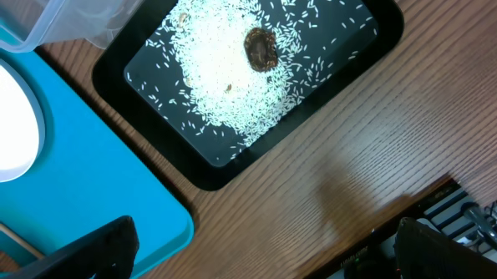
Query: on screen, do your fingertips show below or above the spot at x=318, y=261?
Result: above
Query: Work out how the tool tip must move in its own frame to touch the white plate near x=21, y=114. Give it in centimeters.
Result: left by 31.2, then down by 4.9, then forward by 24.6
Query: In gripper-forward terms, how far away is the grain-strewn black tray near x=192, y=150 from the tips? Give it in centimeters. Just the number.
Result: 22.7
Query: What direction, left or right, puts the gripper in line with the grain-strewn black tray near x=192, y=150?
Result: left
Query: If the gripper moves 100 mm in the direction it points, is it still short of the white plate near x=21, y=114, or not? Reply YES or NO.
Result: YES
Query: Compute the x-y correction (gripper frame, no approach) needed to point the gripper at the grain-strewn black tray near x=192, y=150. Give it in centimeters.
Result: left by 9.2, then down by 9.1
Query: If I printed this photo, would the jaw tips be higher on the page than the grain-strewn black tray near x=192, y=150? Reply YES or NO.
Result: NO
